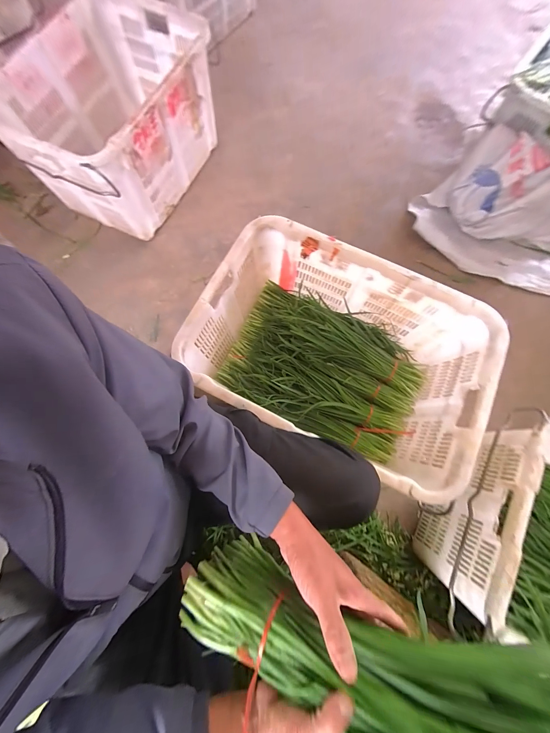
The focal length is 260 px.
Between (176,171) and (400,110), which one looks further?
(400,110)

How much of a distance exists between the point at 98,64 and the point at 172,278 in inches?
27.49

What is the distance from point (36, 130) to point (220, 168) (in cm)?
63.0

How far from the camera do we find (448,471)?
545mm

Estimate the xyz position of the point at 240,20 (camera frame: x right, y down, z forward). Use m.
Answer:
(-0.197, -1.986, 1.479)

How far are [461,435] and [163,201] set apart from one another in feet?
3.95

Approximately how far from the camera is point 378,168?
1219 mm

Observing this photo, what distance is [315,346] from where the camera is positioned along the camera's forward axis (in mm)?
774

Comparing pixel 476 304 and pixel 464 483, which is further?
pixel 476 304

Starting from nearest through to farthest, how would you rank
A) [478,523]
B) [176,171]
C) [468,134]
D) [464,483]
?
[464,483] < [478,523] < [176,171] < [468,134]

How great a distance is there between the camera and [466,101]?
1329 mm

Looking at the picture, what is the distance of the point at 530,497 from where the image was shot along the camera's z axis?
48.9 centimetres

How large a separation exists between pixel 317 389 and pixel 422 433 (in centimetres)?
30.3

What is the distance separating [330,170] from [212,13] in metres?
0.88

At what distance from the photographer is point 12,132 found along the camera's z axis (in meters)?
0.68

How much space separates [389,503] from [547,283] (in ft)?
3.53

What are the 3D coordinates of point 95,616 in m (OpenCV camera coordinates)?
(-0.154, 0.215, 0.222)

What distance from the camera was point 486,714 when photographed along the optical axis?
22.5cm

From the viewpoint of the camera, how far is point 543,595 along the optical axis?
583mm

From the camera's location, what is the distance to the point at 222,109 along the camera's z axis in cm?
114.9

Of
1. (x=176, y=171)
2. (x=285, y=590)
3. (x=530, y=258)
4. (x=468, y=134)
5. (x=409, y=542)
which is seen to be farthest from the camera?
(x=468, y=134)

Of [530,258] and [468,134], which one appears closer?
[530,258]

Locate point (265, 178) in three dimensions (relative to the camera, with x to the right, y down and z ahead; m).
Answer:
(-0.042, -0.877, 1.205)
